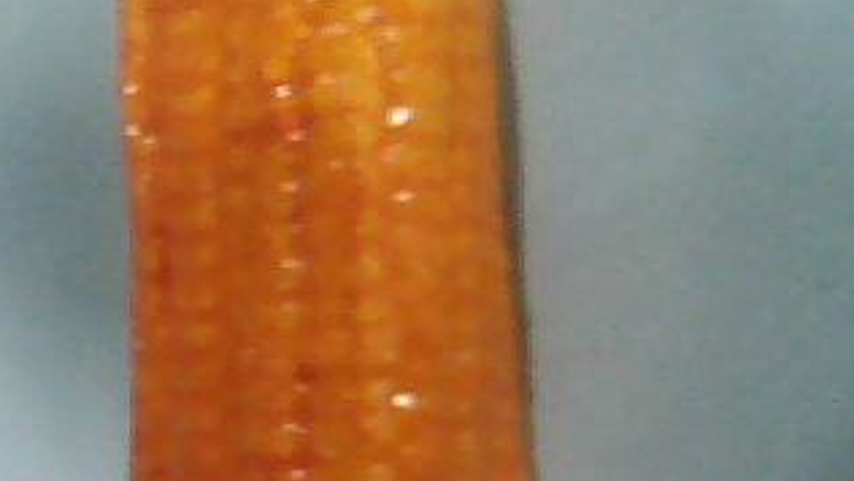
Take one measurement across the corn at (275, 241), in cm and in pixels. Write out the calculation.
Real span ≈ 4.2 cm
Edge pixels: (132, 246), (505, 234)
Span in the image = √((505 - 132)² + (246 - 234)²) = 373 px
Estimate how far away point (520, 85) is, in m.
0.167
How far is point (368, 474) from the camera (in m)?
0.135
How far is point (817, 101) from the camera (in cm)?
15.4
